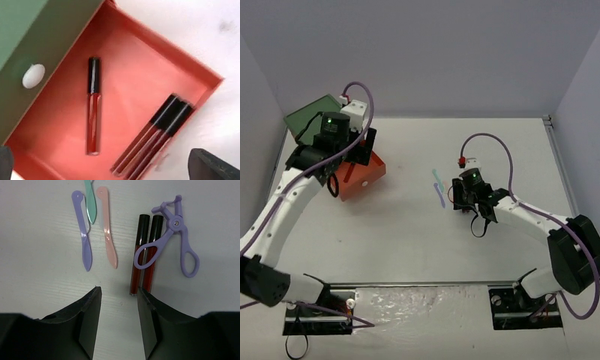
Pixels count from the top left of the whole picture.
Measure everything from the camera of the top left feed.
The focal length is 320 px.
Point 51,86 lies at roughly 13.9 in from the camera.
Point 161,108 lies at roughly 12.8 in from the camera.
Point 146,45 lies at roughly 13.6 in from the camera.
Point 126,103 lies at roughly 13.4 in from the camera.
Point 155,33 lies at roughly 11.6 in from the camera.
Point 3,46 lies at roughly 8.6 in from the camera.
